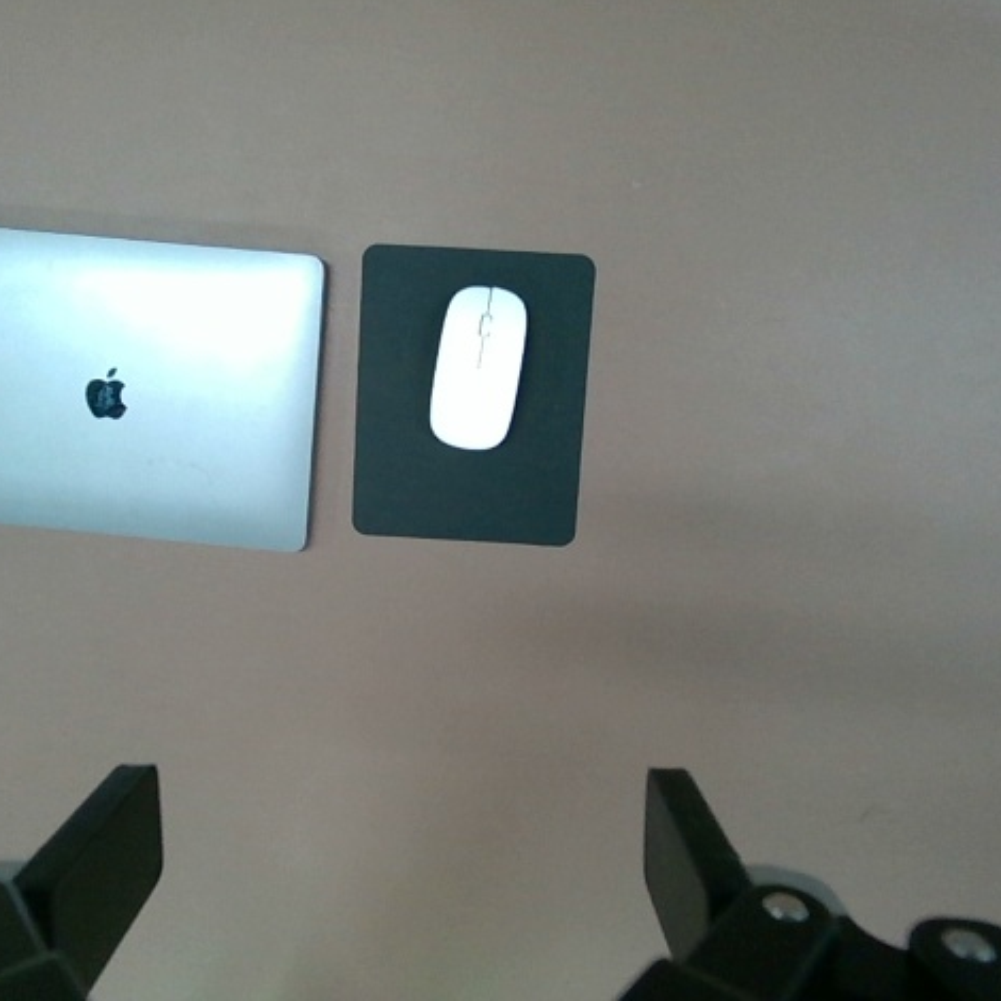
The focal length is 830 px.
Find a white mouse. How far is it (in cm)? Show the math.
Position in the image: (478, 371)
Edges: (465, 449), (491, 287)
Apparent size = √((491 − 465)² + (449 − 287)²) = 164 px
Actual size ≈ 11.3 cm
Distance = focal length × actual size ÷ apparent size = 830 × 11.3 ÷ 164 = 57.2 cm
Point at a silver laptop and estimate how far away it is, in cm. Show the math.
Position in the image: (99, 384)
Edges: (89, 531), (115, 238)
Apparent size = √((115 − 89)² + (531 − 238)²) = 294 px
Actual size ≈ 21.2 cm
Distance = focal length × actual size ÷ apparent size = 830 × 21.2 ÷ 294 = 59.9 cm
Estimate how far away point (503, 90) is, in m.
0.56
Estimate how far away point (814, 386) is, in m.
0.59
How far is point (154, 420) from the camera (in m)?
0.60
